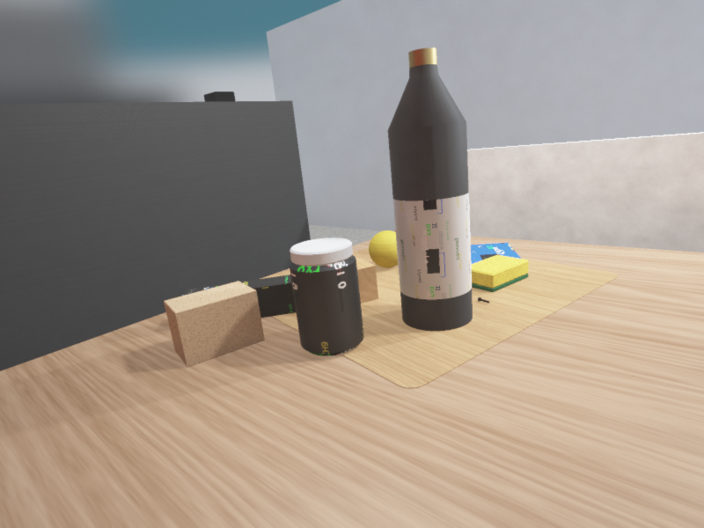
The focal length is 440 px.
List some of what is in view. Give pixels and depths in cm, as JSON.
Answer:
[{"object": "sponge", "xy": [498, 273], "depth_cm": 62.2}, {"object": "jar", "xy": [326, 296], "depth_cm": 46.3}, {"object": "ball", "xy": [384, 249], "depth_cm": 75.7}, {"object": "bottle", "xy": [431, 201], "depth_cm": 47.9}]

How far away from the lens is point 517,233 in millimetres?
1033

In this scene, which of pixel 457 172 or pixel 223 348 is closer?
pixel 457 172

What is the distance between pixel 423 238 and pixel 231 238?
2.489ft

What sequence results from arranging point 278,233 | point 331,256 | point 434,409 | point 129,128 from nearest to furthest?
point 434,409
point 331,256
point 129,128
point 278,233

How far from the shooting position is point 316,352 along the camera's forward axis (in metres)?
0.484

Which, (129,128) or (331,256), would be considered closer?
(331,256)

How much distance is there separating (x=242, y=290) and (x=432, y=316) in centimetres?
22.9

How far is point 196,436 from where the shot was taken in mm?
373

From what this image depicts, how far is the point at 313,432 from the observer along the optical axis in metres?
0.362

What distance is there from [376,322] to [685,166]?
0.661m

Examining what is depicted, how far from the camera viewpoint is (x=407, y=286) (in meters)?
0.525

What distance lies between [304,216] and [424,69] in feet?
2.879

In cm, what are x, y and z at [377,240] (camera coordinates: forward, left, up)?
(76.6, -4.4, 4.0)

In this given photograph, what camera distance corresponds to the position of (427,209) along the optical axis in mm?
483

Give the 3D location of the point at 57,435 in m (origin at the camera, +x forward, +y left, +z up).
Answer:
(0.396, 0.264, -0.154)

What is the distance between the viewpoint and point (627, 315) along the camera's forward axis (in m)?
0.511

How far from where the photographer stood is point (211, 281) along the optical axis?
3.650 feet
